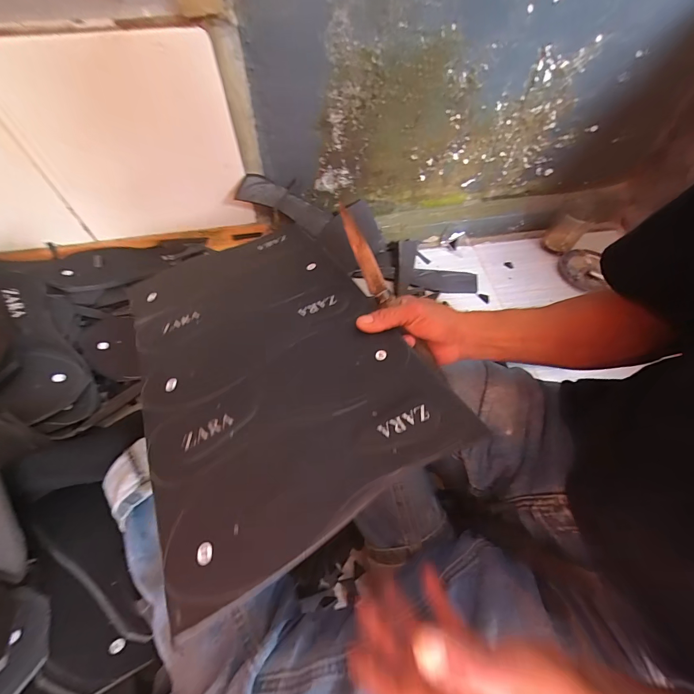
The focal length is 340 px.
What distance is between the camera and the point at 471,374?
1.408 feet

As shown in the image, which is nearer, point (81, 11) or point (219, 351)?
point (219, 351)

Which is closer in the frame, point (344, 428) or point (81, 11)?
point (344, 428)

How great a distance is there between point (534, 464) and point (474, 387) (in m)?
0.10

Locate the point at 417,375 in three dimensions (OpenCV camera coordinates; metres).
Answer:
(0.067, 0.027, 0.321)

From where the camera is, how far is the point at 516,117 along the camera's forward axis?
60.5cm

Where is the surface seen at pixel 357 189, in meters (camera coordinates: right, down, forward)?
(0.020, -0.308, 0.669)

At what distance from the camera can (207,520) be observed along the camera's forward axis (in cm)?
25.9

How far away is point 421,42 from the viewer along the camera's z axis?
48.4 cm

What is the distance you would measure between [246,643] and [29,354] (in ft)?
1.58

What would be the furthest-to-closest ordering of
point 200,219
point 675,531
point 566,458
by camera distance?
1. point 200,219
2. point 566,458
3. point 675,531

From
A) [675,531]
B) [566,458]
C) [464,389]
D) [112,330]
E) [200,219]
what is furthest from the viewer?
[200,219]

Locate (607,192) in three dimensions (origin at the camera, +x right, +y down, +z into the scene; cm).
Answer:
(58.4, -34.8, 76.8)

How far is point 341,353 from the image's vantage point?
1.137ft

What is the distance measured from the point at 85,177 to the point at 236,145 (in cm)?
24.3

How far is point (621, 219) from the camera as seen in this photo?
2.493 ft

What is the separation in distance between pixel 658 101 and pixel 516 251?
33.5cm

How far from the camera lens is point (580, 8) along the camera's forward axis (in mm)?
486

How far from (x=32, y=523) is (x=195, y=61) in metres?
0.59

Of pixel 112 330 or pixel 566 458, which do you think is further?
pixel 112 330

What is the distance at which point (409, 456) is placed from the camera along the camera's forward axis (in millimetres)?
272

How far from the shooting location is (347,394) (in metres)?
0.32

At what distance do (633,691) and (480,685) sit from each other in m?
0.11
